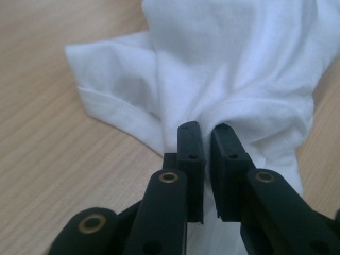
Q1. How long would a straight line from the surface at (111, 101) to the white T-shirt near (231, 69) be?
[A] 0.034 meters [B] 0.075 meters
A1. [B]

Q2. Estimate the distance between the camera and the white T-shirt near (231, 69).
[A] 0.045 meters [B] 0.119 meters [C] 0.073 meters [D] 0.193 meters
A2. [B]

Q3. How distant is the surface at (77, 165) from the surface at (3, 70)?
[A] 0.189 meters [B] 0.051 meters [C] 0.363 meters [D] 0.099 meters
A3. [D]

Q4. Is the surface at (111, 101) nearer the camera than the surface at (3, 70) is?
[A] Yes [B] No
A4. [A]

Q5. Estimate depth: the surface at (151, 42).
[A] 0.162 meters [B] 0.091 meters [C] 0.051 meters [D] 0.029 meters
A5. [A]

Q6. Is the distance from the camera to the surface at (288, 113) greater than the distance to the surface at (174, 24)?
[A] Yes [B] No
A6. [B]

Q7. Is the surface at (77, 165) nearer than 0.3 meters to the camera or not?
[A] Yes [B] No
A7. [A]

